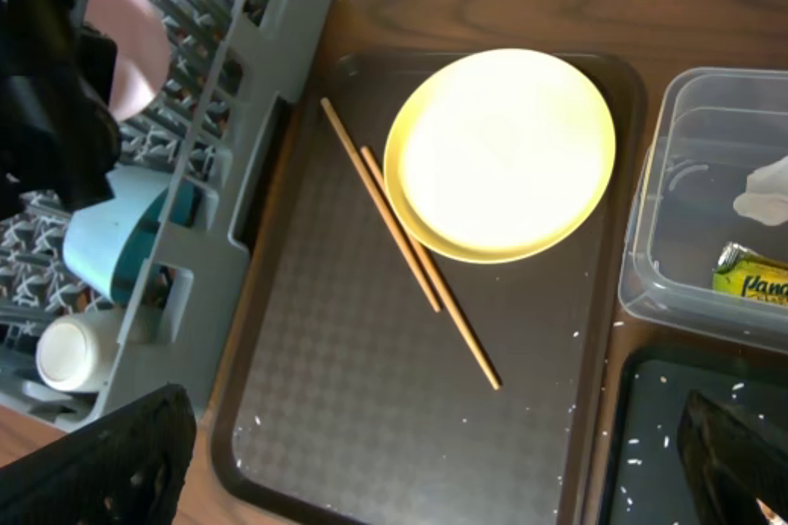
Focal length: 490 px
With 20 cm more along my pointing direction, would I still be short of the dish rack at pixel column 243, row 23?
Answer: yes
vertical distance from gripper axis to the dish rack (end-effector frame) in centimeters?
Answer: 7.4 up
Does the dish rack lie on the left-hand or right-hand side of the gripper?
Answer: left
